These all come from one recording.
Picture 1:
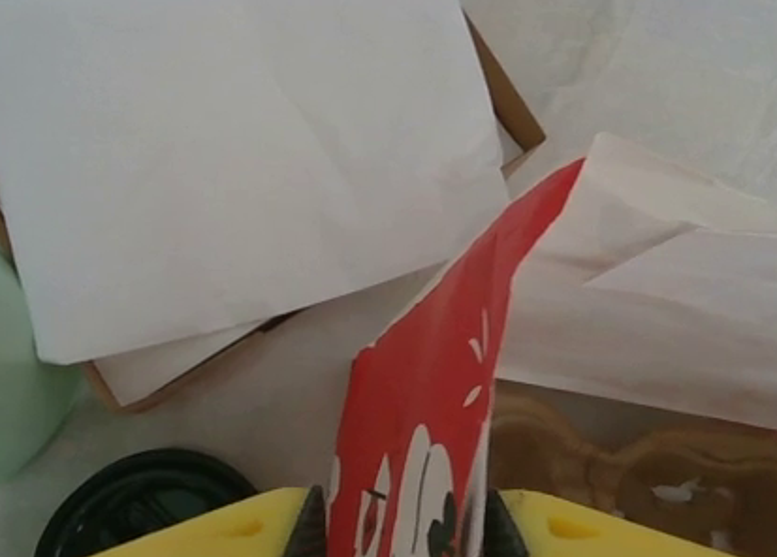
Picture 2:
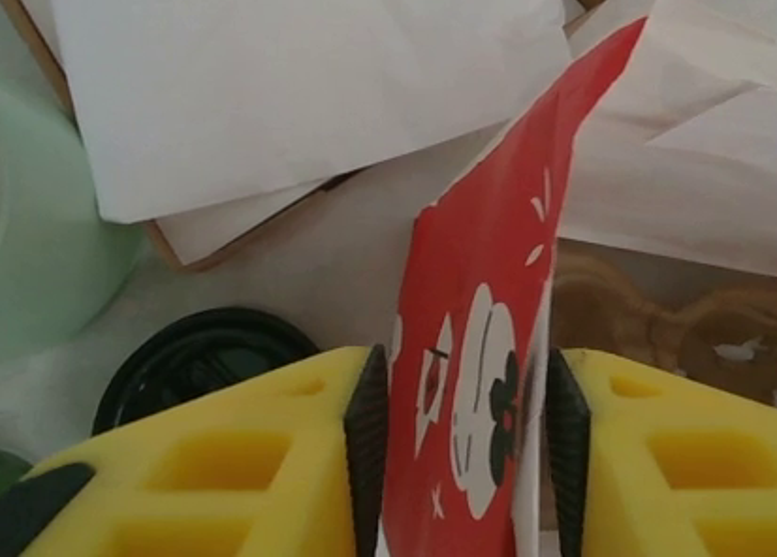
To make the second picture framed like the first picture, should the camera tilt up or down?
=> up
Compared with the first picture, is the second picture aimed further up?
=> no
